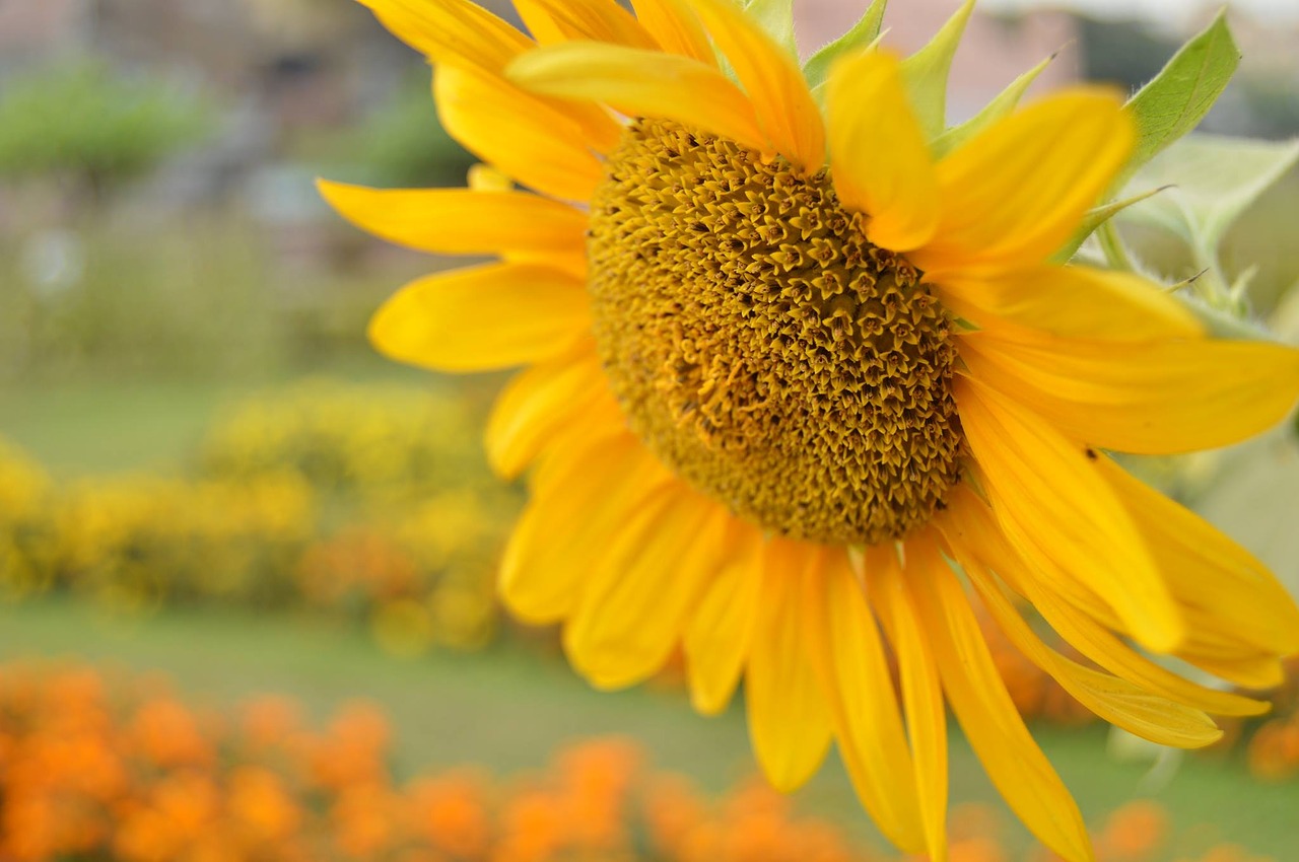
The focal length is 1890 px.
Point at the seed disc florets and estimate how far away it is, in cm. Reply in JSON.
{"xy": [768, 339], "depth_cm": 43.3}
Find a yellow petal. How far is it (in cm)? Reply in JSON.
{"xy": [1067, 617], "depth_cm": 38.3}
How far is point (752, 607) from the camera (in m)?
0.488
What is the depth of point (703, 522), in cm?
50.2
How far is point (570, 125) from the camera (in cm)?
45.5
